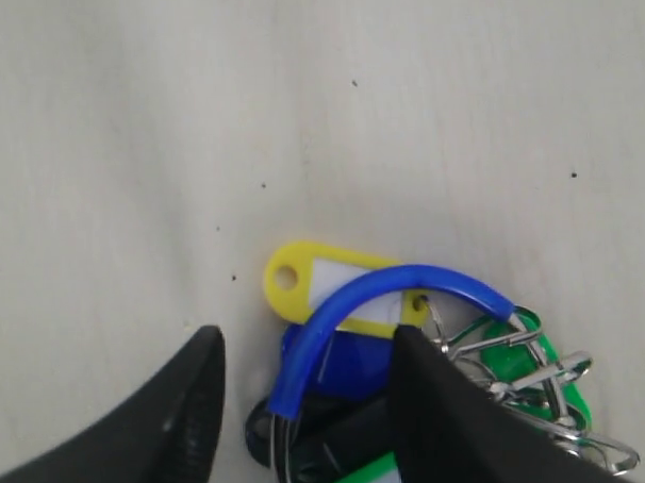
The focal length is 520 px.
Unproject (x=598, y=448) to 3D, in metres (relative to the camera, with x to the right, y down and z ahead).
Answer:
(0.081, 0.061, 0.159)

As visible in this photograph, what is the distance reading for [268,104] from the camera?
0.14 m

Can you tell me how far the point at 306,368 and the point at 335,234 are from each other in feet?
0.13

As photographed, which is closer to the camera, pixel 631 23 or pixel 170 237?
pixel 170 237

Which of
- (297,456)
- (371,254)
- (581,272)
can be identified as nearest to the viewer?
(297,456)

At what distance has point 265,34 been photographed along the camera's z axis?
0.14 m

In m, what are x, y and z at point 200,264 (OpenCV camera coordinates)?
(-0.032, 0.006, 0.137)

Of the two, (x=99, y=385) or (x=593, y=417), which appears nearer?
(x=99, y=385)

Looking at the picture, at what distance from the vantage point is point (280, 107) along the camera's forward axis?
5.72 inches

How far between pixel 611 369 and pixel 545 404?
0.130 feet

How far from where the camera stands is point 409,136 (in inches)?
6.14

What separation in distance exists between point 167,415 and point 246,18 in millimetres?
109

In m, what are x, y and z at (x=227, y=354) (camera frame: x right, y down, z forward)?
(-0.025, 0.030, 0.138)

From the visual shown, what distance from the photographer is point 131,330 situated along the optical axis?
131mm

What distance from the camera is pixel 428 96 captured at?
0.16m

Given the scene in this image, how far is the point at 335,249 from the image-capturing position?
14.1cm

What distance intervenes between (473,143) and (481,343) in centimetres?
6.0

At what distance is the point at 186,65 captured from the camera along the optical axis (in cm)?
13.9

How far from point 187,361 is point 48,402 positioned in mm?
53

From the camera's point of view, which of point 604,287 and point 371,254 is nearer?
point 371,254

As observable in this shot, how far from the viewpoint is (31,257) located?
0.413ft

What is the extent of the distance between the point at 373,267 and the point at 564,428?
0.219 feet

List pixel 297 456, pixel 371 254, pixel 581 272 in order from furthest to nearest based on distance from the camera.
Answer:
1. pixel 581 272
2. pixel 371 254
3. pixel 297 456
